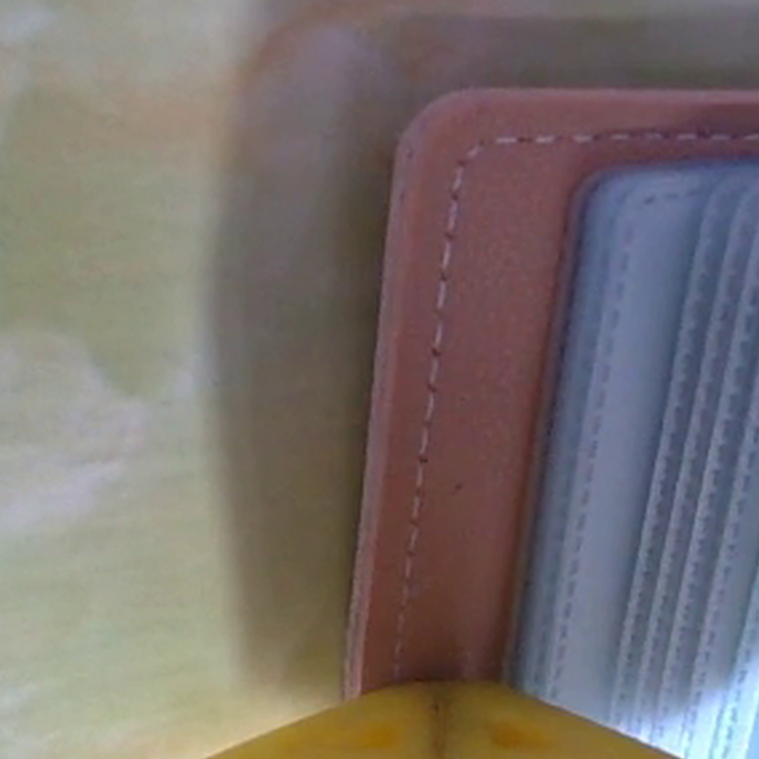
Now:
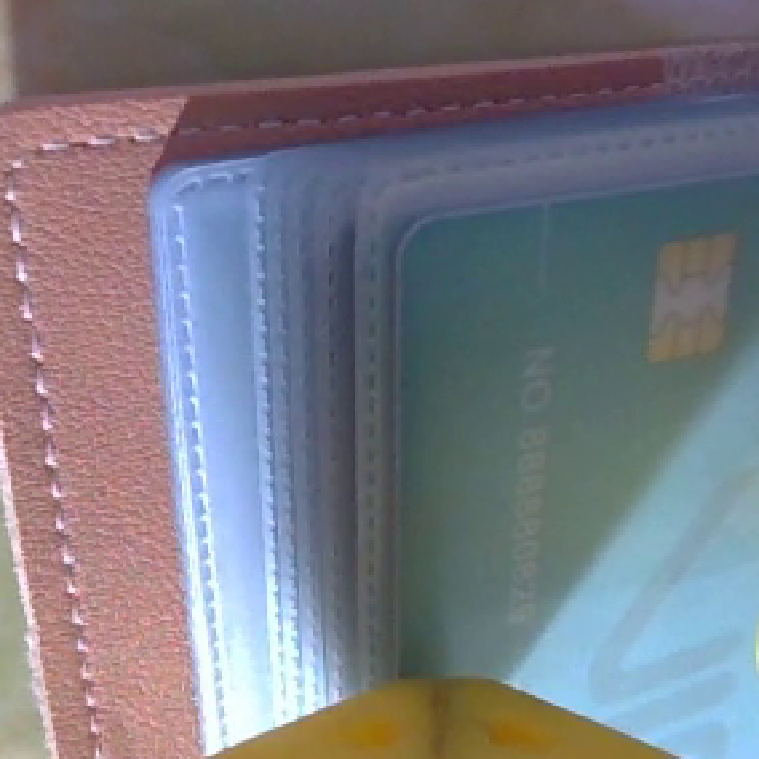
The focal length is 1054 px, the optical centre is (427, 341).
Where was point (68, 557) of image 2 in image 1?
[418, 554]
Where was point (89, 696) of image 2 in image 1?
hidden
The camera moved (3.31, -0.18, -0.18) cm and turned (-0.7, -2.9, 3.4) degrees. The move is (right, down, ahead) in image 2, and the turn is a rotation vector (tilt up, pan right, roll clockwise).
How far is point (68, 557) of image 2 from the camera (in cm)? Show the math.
In image 1: (418, 554)
Lens distortion: small
Corrected for the turn = (418, 554) rotated by (0.7, 2.9, -3.4) degrees = (484, 539)
Parallax in x = 484 - 68 = 416 px
Pixels from centre = 484 - 427 = 57 px
Depth = (focal length * move right - pixels from centre * move ahead) / parallax = (1054 * 3.31 - 57 * (-0.18)) / 416 = (3488.74 - (-10.26)) / 416 = 3499 / 416 = 8.4 cm
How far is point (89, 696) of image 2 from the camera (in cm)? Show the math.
In image 1: hidden, so can't triangulate
Estimated depth ≈ 8.9 cm
